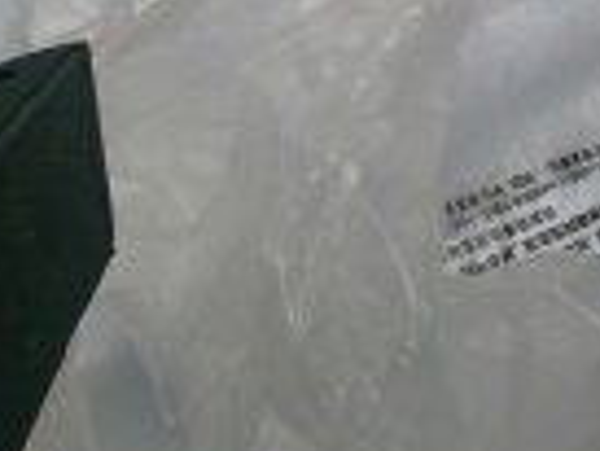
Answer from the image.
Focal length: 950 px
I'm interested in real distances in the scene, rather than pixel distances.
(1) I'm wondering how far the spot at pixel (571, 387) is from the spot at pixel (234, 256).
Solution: approx. 73mm
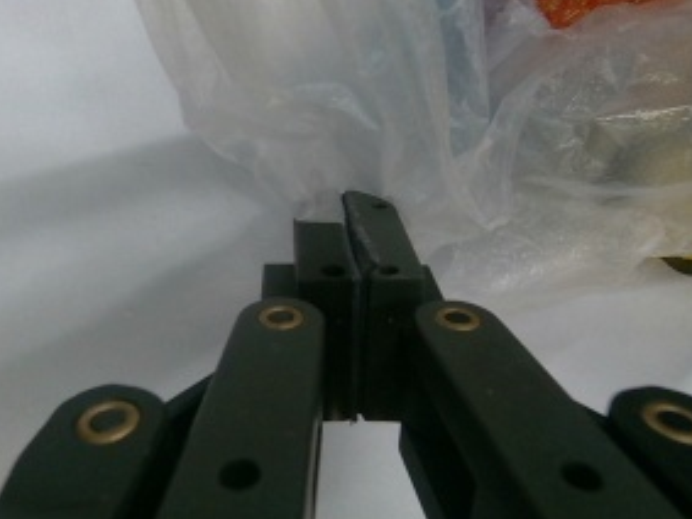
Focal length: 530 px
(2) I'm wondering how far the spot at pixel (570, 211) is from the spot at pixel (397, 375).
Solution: approx. 88mm
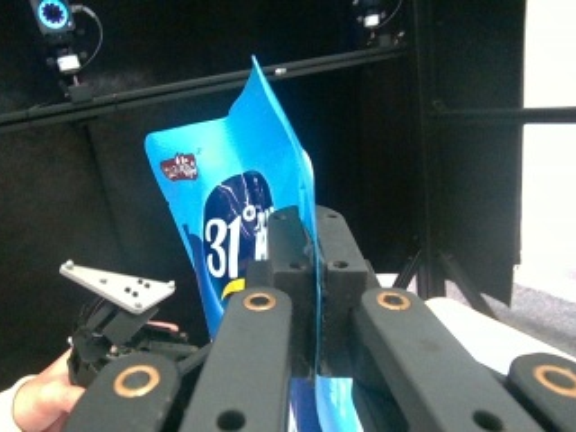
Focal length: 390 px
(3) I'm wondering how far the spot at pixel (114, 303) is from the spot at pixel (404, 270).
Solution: approx. 1397mm
